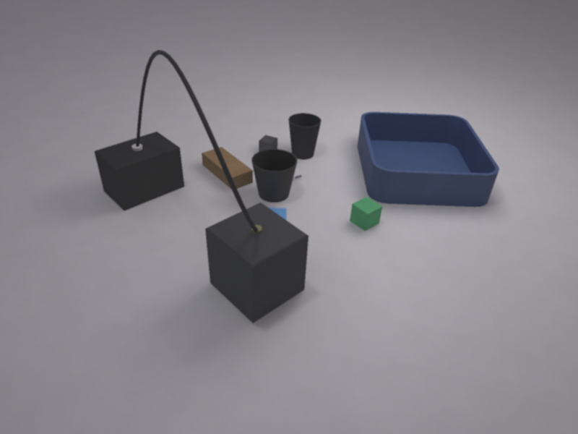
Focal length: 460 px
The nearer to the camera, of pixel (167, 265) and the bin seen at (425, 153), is pixel (167, 265).
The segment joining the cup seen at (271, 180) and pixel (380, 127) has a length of 36.9 cm.
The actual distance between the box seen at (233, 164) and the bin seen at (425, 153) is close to 44.3 cm.
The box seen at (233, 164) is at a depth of 93.7 cm.
